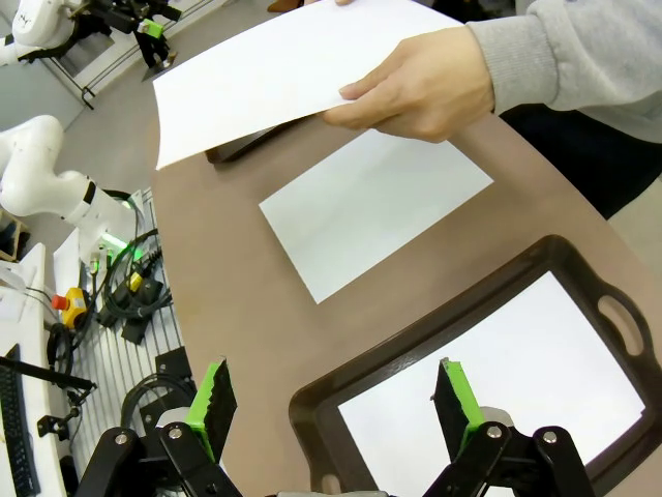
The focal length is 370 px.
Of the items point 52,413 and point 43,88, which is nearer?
point 52,413

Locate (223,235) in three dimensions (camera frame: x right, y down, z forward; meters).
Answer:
(-0.176, -0.035, 0.586)

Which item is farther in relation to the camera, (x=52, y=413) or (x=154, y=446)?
(x=52, y=413)

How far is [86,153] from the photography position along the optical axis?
2759mm

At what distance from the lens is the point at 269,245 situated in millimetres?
548

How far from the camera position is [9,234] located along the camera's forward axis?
2435mm

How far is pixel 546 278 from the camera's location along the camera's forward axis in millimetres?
397

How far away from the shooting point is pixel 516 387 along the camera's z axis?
357 mm

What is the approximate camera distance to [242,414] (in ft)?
1.461

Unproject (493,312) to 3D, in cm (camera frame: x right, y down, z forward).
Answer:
(18.6, 6.3, 40.2)

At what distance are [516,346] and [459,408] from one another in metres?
0.324

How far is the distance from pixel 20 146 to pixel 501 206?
895 mm

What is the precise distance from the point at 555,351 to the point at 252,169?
543 millimetres

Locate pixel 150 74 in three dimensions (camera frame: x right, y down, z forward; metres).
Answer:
(-1.772, -1.779, 3.020)

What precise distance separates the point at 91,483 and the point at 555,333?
43.6 cm

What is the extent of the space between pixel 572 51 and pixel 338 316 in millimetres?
390

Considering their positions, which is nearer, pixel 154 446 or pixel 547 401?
pixel 154 446

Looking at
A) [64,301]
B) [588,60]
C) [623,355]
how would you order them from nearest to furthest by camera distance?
1. [588,60]
2. [623,355]
3. [64,301]

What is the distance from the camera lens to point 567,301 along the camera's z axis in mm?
377

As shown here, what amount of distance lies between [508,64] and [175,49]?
12.643 feet

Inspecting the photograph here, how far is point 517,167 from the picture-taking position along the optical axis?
0.478 metres

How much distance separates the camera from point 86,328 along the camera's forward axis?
0.769 meters

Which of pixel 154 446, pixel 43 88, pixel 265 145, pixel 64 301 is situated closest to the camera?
pixel 154 446
